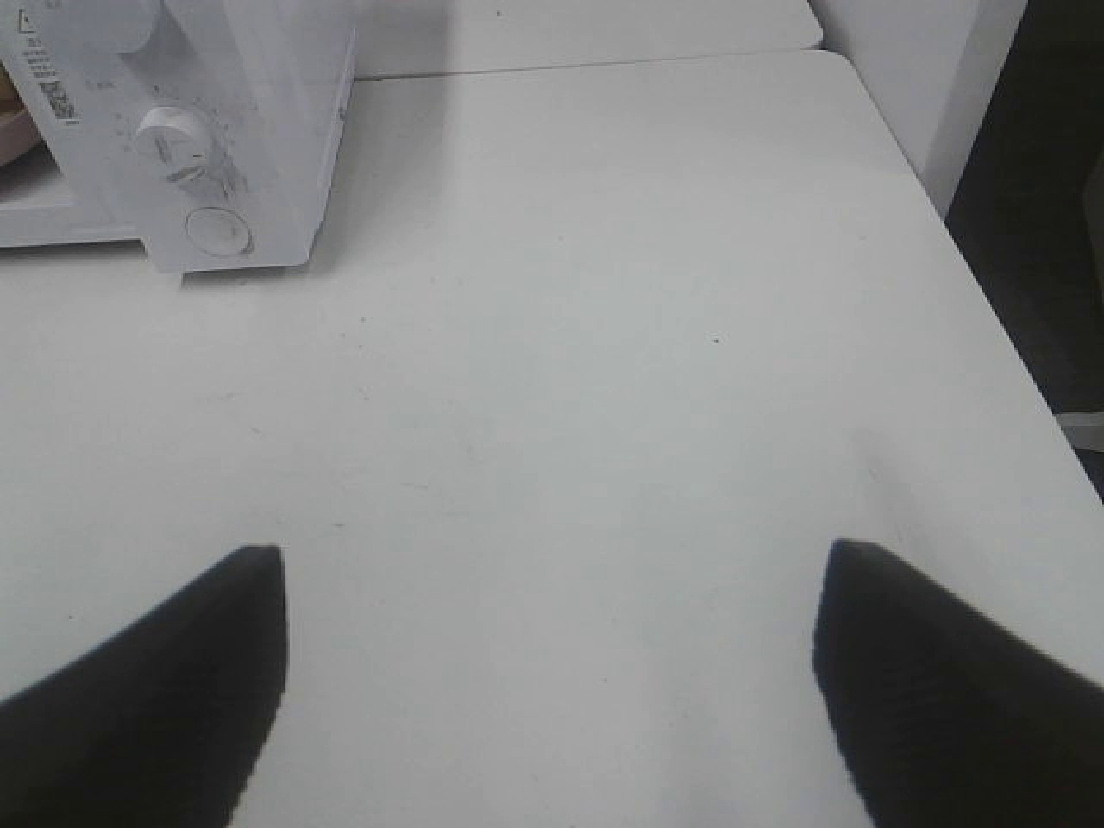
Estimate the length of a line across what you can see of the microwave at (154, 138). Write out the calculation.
Actual span ≈ 19.4 cm
Edges: (42, 138), (340, 138)
Span in the image = 340 - 42 = 298 px
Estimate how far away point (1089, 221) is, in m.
1.616
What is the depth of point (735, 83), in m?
0.677
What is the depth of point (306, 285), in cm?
54.0
